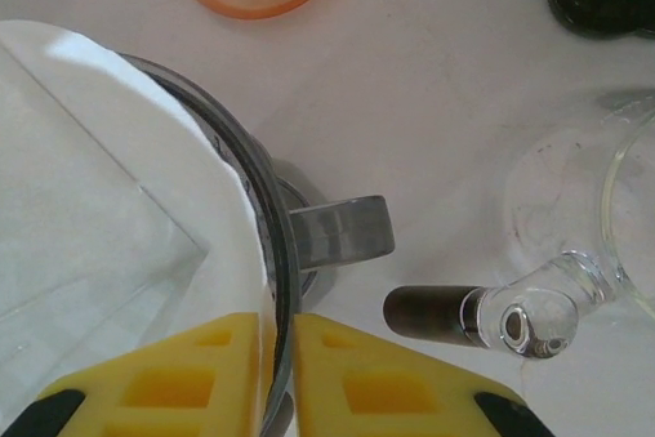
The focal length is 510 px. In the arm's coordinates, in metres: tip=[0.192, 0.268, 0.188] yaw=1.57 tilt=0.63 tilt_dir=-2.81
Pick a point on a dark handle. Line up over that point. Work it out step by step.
Dark handle: pixel (435, 310)
Spot straight below the gripper: (351, 263)
Error right in the image ≈ 0.036 m
Error up in the image ≈ -0.010 m
Image right, in the arm's axes = (cos(yaw), sin(yaw)) = (cos(1.57), sin(1.57)) = (0.001, 1.000)
Image up, in the arm's axes = (-sin(yaw), cos(yaw)) = (-1.000, 0.001)
Move = error right × image right + error up × image up = 0.036 × (0.001, 1.000) + (-0.010) × (-1.000, 0.001) = (0.010, 0.036) m
Goal = tip + move = (0.192, 0.268) + (0.010, 0.036) = (0.202, 0.304) m
Distance to move = √(0.010² + 0.036²) = 0.037 m
Lined up to begin with (within 0.02 m)? 0.037 ≥ 0.02, so no
